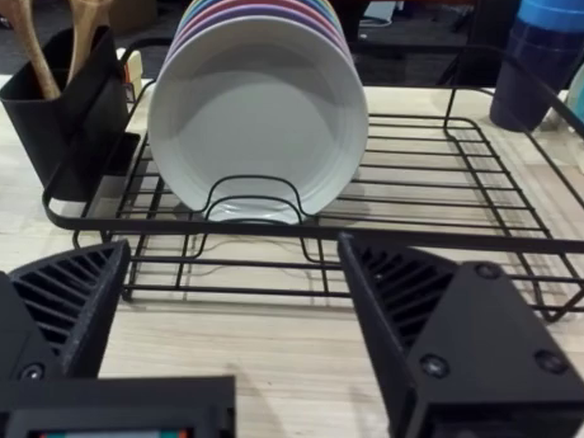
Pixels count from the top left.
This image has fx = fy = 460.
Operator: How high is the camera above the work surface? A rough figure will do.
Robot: About 0.29 meters
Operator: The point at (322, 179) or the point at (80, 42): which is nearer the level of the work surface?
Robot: The point at (322, 179)
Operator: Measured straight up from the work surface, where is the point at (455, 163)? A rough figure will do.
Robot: About 0.00 meters
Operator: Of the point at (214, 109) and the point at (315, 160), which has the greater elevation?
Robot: The point at (214, 109)
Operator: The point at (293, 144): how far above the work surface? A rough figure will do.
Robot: About 0.07 meters
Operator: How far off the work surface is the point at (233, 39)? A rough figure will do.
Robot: About 0.16 meters
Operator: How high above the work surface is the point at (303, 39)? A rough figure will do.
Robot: About 0.16 meters
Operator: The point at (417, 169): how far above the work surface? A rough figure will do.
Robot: About 0.00 meters
